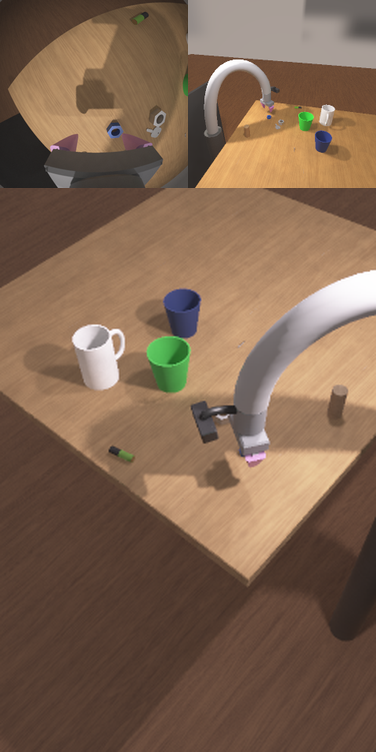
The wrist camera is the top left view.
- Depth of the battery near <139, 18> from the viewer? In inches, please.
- Roughly 4.5 in.
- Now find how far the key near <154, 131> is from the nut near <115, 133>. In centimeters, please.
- They're about 9.8 cm apart.
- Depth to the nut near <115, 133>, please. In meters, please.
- Roughly 0.153 m.
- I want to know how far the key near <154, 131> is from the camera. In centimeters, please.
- It's roughly 15.9 cm from the lens.
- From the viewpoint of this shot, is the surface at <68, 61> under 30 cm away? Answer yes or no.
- yes
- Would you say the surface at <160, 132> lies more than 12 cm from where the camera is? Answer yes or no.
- yes
